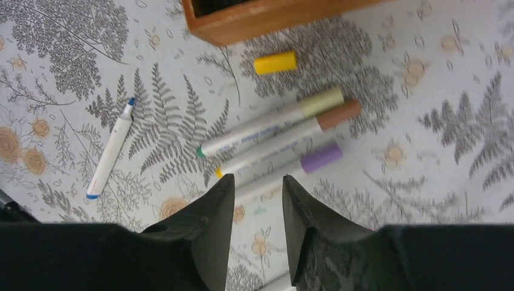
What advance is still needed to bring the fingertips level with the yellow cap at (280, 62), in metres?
About 0.088 metres.
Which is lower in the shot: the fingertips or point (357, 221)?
Point (357, 221).
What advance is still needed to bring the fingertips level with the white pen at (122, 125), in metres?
About 0.082 metres.
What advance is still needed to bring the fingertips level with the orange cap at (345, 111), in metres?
About 0.059 metres.
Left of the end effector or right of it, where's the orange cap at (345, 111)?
Right.
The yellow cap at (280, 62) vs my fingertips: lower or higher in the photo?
Higher.
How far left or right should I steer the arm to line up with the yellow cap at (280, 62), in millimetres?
Right 16 millimetres.
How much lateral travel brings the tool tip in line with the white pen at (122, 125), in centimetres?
Left 12.2 centimetres.
